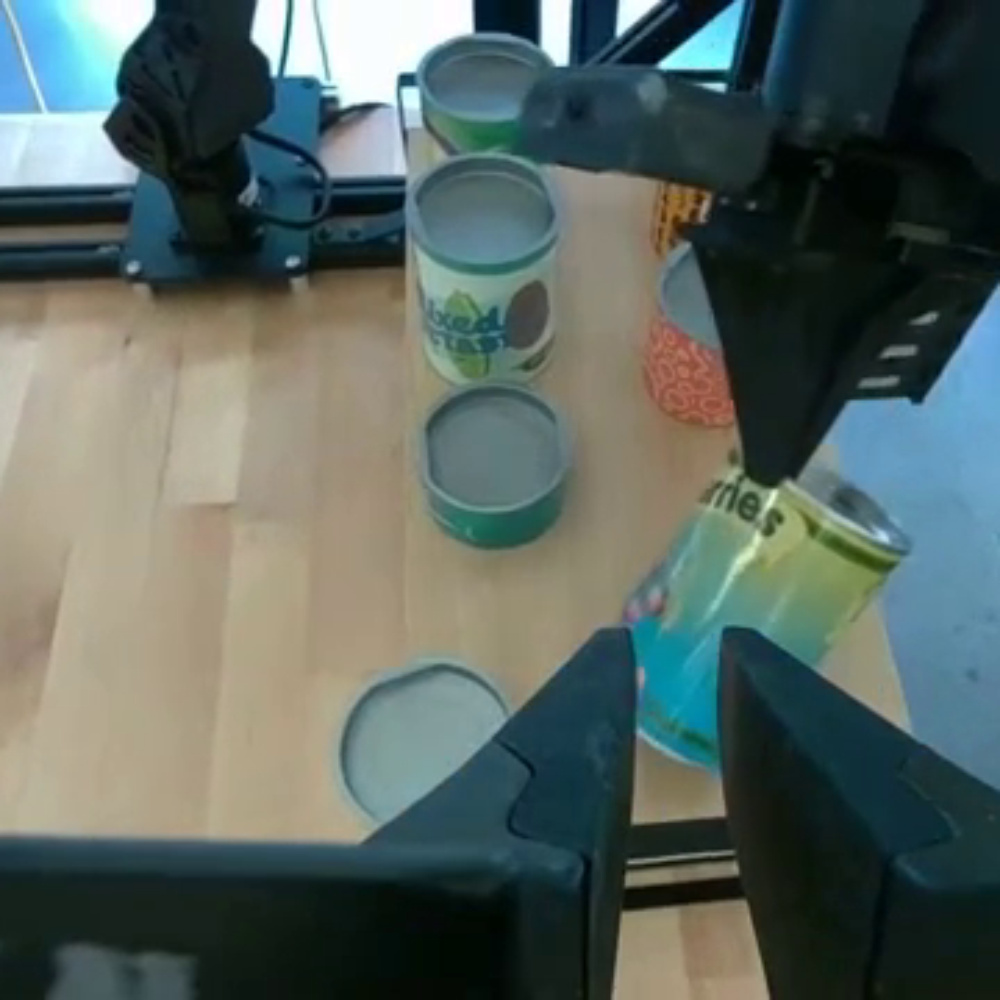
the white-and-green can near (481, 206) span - 95 mm
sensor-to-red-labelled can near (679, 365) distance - 398 mm
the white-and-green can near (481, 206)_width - 58 mm
